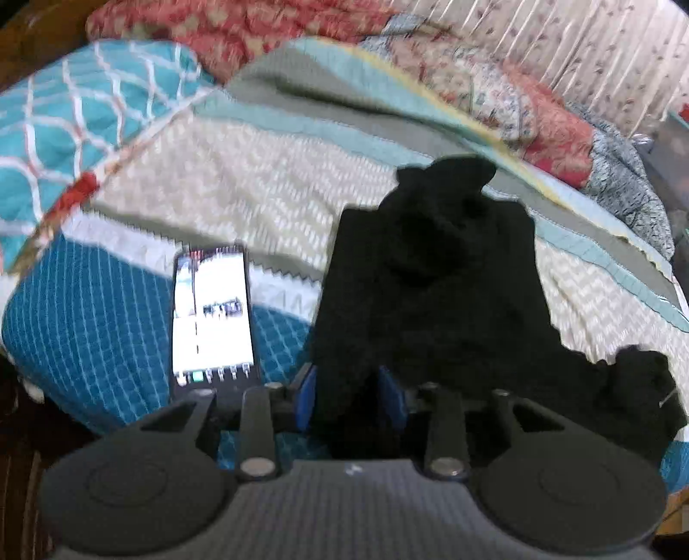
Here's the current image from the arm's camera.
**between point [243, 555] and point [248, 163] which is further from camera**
point [248, 163]

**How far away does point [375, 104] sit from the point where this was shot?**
22.0 in

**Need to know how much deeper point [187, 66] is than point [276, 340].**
7.9 in

